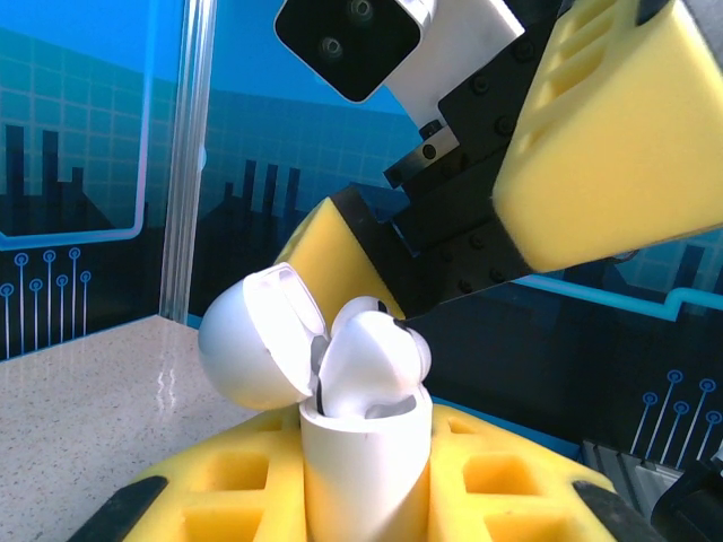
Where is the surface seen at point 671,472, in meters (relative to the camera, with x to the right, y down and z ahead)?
(0.409, 0.267, 0.574)

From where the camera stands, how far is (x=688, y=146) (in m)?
0.061

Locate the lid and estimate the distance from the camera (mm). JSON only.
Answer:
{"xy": [254, 339], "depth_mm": 69}

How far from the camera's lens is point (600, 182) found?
6.3cm

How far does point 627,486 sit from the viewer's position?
1.730 ft

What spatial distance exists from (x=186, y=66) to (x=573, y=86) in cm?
79.6

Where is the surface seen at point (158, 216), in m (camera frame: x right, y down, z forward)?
(-0.357, -0.096, 0.772)

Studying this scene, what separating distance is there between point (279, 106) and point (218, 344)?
71.4cm

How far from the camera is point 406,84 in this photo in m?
0.170

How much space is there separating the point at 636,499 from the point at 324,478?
59.3cm

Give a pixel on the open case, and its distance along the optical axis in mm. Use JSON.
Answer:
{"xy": [367, 452], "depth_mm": 62}

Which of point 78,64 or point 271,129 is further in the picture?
point 271,129

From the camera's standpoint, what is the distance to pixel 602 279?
586 mm

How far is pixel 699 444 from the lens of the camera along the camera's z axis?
1.867ft

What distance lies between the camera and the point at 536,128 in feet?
0.227

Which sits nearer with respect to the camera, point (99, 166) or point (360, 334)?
point (360, 334)

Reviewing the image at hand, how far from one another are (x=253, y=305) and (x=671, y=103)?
68 mm

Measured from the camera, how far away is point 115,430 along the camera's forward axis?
468 millimetres

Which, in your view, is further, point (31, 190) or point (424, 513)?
point (31, 190)
